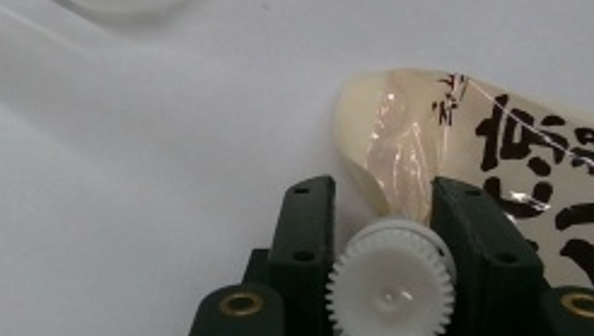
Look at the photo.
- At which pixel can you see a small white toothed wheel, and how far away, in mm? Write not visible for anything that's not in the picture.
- 389,291, 80 millimetres
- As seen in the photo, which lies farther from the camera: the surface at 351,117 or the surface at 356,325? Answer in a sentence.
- The farther one is the surface at 351,117.
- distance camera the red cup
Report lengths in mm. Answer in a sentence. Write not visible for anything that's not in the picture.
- not visible
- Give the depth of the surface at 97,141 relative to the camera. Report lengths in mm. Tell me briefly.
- Depth: 128 millimetres.
